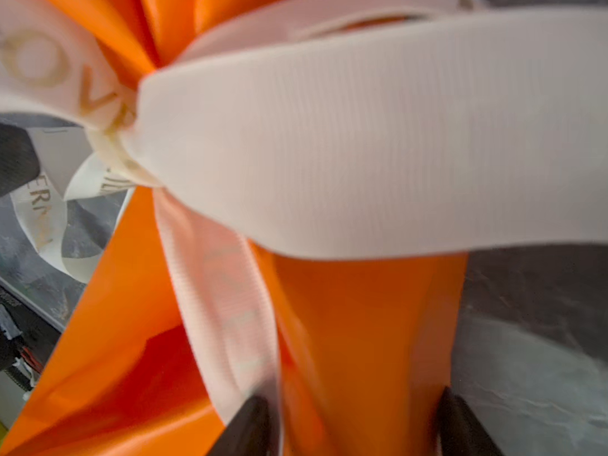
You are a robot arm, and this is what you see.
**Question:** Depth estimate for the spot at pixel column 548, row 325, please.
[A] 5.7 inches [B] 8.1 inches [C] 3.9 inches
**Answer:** [C]

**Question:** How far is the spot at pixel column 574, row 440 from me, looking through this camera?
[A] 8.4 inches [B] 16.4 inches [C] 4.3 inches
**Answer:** [C]

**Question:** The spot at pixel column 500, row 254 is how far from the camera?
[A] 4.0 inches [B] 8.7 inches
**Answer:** [A]

